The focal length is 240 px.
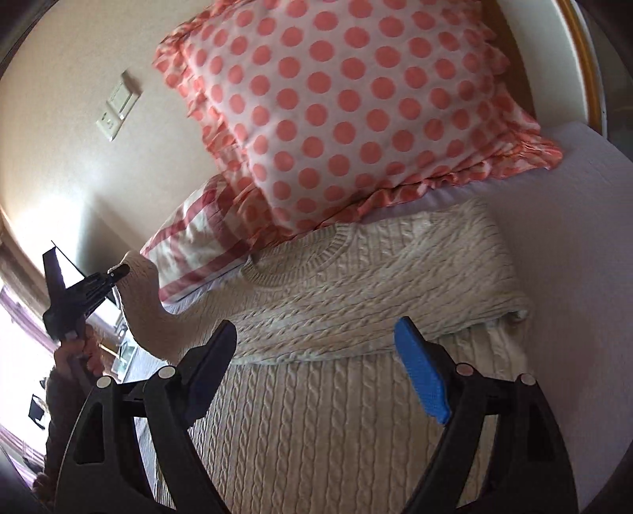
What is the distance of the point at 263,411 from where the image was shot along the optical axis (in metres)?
0.214

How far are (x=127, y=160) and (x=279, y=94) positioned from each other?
49.4 centimetres

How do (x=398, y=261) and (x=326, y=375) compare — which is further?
(x=398, y=261)

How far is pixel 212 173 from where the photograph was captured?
1.576 feet

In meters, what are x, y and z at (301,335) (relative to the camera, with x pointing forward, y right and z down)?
(0.260, -0.016, 0.087)

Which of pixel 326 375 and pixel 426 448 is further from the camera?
pixel 326 375

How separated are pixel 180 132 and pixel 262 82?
0.274 meters

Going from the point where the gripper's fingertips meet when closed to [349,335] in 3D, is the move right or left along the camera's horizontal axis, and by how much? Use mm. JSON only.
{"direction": "right", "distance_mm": 31}

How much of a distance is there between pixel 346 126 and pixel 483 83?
0.696ft

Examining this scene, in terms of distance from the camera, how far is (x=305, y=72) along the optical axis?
0.233m

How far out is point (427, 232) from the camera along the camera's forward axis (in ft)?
0.818

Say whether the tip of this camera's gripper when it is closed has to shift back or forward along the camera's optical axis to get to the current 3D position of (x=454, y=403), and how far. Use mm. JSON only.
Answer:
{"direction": "back", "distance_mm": 72}

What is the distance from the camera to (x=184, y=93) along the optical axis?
1.029ft

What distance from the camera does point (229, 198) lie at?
391mm

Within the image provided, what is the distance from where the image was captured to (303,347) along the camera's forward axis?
247 mm

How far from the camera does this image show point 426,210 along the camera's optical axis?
0.293m

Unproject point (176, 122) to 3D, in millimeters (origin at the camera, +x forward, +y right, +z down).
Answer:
(393, -292, -281)

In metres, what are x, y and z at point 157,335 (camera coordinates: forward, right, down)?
(0.362, -0.289, 0.144)

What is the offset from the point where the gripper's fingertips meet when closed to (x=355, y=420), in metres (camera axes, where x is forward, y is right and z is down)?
(0.036, 0.032, 0.097)

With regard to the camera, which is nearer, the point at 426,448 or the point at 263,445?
the point at 426,448

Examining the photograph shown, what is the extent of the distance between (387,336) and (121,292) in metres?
0.404

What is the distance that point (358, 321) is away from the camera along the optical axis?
9.21 inches

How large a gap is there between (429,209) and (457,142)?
0.333 ft

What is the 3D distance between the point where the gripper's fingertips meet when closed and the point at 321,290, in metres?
0.165

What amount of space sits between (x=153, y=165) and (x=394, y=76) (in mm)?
551

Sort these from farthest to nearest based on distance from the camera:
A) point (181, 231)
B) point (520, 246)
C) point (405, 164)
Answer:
1. point (181, 231)
2. point (405, 164)
3. point (520, 246)

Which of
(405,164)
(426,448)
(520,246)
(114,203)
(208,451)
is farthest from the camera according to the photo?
(114,203)
